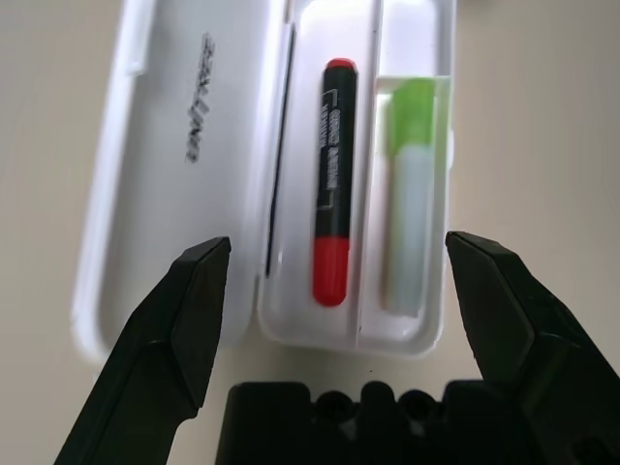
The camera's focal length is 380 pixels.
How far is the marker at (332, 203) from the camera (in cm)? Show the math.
Real size ~ 12.5 cm
Edges: (328, 306), (340, 58)
Size in pixels = sqrt((340 - 328)**2 + (306 - 58)**2) = 248 px
Distance = focal length * real size / size in pixels = 380 * 12.5 / 248 = 19.2 cm
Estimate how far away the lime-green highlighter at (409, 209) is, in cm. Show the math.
Real size ~ 11.3 cm
Edges: (408, 315), (411, 78)
Size in pixels = sqrt((411 - 408)**2 + (315 - 78)**2) = 237 px
Distance = focal length * real size / size in pixels = 380 * 11.3 / 237 = 18.1 cm
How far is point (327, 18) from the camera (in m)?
0.21
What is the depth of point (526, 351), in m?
0.08
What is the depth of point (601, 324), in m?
0.17
